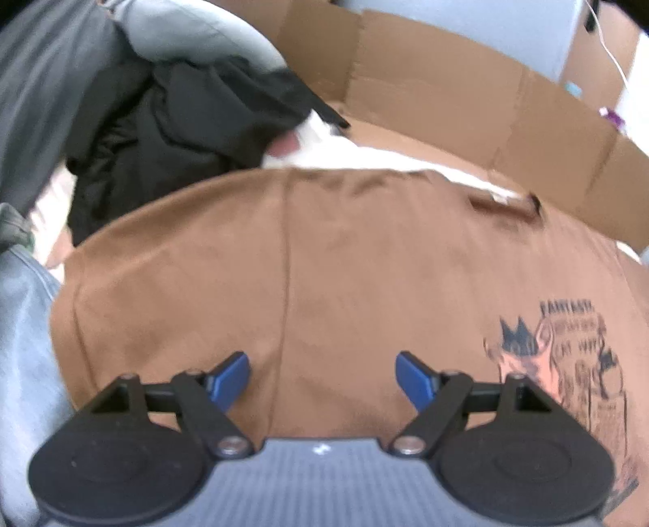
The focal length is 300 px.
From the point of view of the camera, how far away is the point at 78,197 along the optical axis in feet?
0.66

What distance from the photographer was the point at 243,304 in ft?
0.63

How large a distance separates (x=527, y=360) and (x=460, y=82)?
16.47 inches

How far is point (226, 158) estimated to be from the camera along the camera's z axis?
0.22 metres

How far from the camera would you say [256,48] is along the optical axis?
25.0cm

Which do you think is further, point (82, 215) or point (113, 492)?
point (82, 215)

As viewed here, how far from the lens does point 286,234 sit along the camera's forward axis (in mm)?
227

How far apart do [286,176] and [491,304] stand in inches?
8.15

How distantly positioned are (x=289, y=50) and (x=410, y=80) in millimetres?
212

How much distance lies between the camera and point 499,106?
0.36m

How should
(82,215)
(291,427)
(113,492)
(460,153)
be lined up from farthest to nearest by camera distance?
1. (460,153)
2. (82,215)
3. (291,427)
4. (113,492)

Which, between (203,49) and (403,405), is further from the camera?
(203,49)

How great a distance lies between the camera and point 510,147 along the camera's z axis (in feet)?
1.34

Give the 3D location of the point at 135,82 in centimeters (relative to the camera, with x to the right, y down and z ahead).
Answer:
(-19.5, -21.4, 21.5)

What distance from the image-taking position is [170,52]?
216mm

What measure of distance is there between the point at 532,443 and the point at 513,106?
0.52 meters

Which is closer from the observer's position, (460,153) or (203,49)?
(203,49)

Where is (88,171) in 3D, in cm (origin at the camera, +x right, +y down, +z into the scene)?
(-21.5, -10.6, 19.9)

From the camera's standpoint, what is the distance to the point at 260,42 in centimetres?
25.2

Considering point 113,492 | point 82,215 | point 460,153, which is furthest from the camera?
point 460,153

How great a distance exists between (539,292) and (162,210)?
0.35 metres

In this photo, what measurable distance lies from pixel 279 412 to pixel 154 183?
0.614 ft

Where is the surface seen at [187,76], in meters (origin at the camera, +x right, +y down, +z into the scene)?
(-0.132, -0.206, 0.220)
